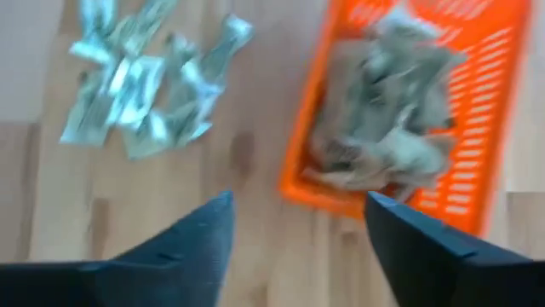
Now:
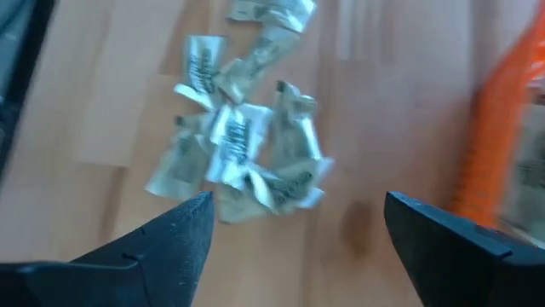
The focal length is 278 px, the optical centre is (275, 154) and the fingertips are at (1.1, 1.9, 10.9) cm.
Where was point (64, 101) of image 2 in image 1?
out of view
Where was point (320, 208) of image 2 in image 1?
[210, 138]
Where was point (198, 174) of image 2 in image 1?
[105, 121]
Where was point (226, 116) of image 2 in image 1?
[126, 68]
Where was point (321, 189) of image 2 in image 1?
[209, 122]
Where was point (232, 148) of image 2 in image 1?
[133, 96]
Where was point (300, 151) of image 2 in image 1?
[190, 93]
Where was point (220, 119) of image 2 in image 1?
[119, 72]
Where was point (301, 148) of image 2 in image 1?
[191, 91]
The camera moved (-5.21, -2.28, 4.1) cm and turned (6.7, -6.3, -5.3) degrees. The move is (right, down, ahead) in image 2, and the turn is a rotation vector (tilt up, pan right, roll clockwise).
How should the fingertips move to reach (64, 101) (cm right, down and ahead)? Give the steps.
Same point in image 1: out of view, so can't triangulate
Estimated depth ~ 20.4 cm
Right of the camera ~ -15.8 cm
Down from the camera ~ -4.0 cm
From the fingertips = (right, down, depth) - fingertips = (-15.8, -4.0, 20.4) - (1.1, 1.9, 10.9) = (-16.9, -5.9, 9.5) cm
Is that point where the fingertips would close? no
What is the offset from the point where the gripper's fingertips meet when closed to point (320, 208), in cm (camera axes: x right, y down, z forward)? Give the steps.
Same point in image 1: (210, 138)
Lens distortion: small
Corrected for the turn = (210, 138) rotated by (-6.7, 6.3, 5.3) degrees = (242, 166)
Parallax in x = 242 - 320 = -78 px
Pixels from centre = 242 - 275 = -33 px
Depth = (focal length * move right - pixels from centre * move ahead) / parallax = (278 * (-5.21) - (-33) * 4.1) / (-78) = (-1448.38 - (-135.3)) / (-78) = -1313.08 / (-78) = 16.8 cm
Right of the camera = (x - centre x) * depth / focal length = (320 - 275) * 16.8 / 278 = 2.7 cm
Down from the camera = (y - centre y) * depth / focal length = (208 - 154) * 16.8 / 278 = 3.3 cm
From the fingertips = (right, down, depth) - fingertips = (2.7, 3.3, 16.8) - (1.1, 1.9, 10.9) = (1.6, 1.4, 5.9) cm
Is that point where the fingertips would close? no
